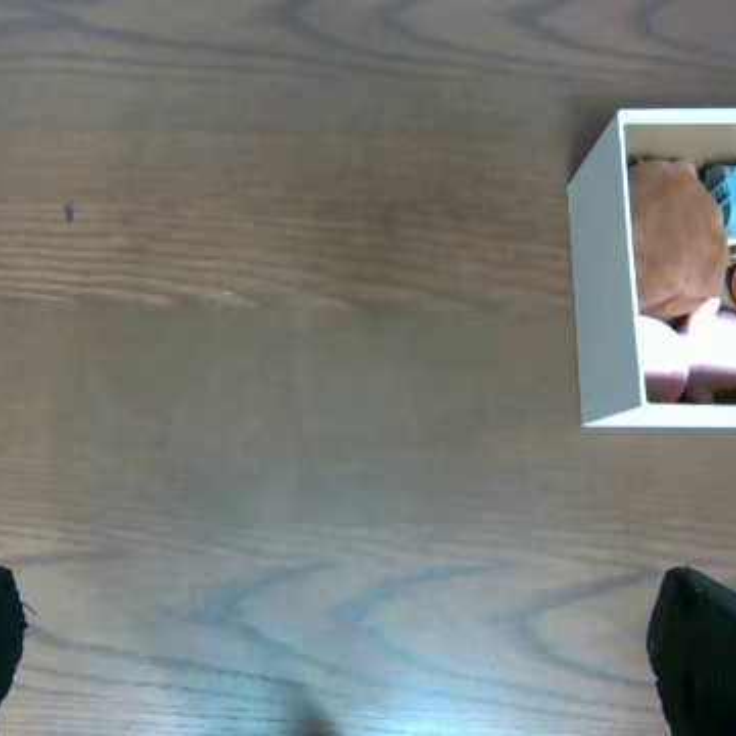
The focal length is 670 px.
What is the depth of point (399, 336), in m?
0.490
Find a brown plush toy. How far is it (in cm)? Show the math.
Location: (679, 236)
Edge pixels: (673, 163), (685, 313)
Span in the image = √((685 - 673)² + (313 - 163)²) = 150 px
True span ≈ 9.7 cm
Depth = focal length · true span / span in the image = 670 · 9.7 / 150 = 43.3 cm
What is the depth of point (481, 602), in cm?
45.3
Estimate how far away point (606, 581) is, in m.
0.453
